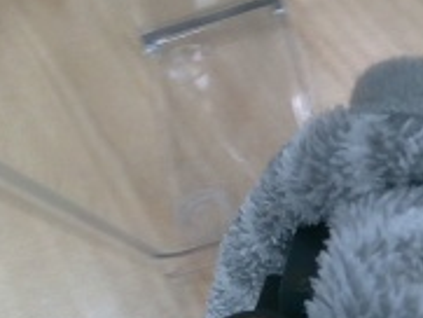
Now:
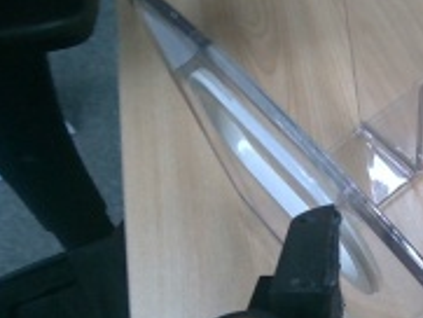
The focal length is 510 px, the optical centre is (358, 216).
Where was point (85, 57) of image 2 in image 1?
out of view
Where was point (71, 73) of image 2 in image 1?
out of view
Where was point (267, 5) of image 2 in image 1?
out of view
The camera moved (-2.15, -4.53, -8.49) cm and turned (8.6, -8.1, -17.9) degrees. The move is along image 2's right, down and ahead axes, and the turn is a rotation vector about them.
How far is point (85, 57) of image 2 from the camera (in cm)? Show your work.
In image 1: out of view, so can't triangulate
Depth by eye: about 129.0 cm
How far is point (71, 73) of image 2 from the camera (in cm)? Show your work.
In image 1: out of view, so can't triangulate
Depth by eye: about 126.2 cm
